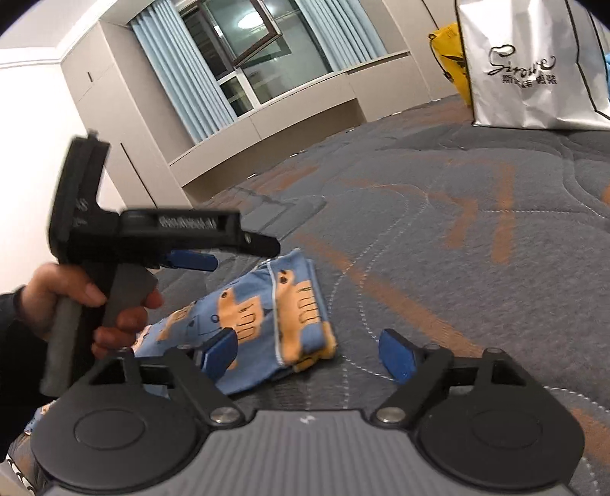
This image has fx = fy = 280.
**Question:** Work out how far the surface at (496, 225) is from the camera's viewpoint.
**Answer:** 7.9 inches.

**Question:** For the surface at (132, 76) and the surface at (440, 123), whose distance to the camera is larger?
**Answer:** The surface at (132, 76).

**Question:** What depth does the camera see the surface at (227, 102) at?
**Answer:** 76.8 inches.

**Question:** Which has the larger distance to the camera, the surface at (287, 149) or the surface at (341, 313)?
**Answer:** The surface at (287, 149).

